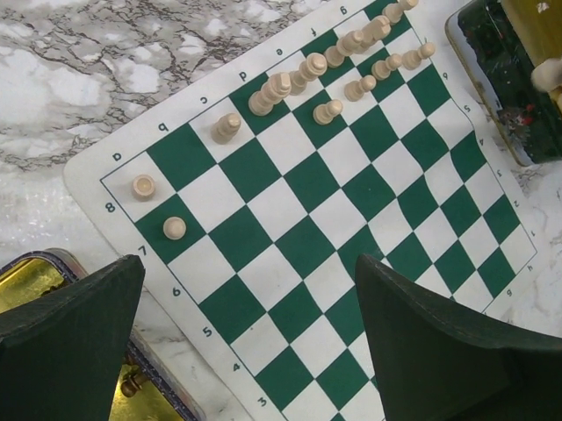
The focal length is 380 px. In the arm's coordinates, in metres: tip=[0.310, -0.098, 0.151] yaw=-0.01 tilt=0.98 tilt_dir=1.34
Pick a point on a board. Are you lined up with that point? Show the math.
Board: at (387, 184)
Spot straight below the gripper: (194, 254)
Error right in the image ≈ 0.164 m
Error up in the image ≈ 0.060 m
Image right, in the arm's axes = (cos(yaw), sin(yaw)) = (cos(-0.01), sin(-0.01)) = (1.000, -0.010)
Image up, in the arm's axes = (-sin(yaw), cos(yaw)) = (0.010, 1.000)
Move = error right × image right + error up × image up = 0.164 × (1.000, -0.010) + 0.060 × (0.010, 1.000) = (0.165, 0.058) m
Goal = tip + move = (0.310, -0.098) + (0.165, 0.058) = (0.475, -0.040) m
Distance to move = √(0.165² + 0.058²) = 0.175 m
Lined up (within 0.02 m)? 0.175 ≥ 0.02, so no
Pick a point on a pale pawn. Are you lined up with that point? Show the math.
Pale pawn: at (359, 87)
Spot straight below the gripper: (194, 254)
Error right in the image ≈ 0.127 m
Error up in the image ≈ 0.134 m
Image right, in the arm's axes = (cos(yaw), sin(yaw)) = (cos(-0.01), sin(-0.01)) = (1.000, -0.010)
Image up, in the arm's axes = (-sin(yaw), cos(yaw)) = (0.010, 1.000)
Move = error right × image right + error up × image up = 0.127 × (1.000, -0.010) + 0.134 × (0.010, 1.000) = (0.128, 0.133) m
Goal = tip + move = (0.310, -0.098) + (0.128, 0.133) = (0.438, 0.035) m
Distance to move = √(0.128² + 0.133²) = 0.185 m
Lined up (within 0.02 m)? 0.185 ≥ 0.02, so no
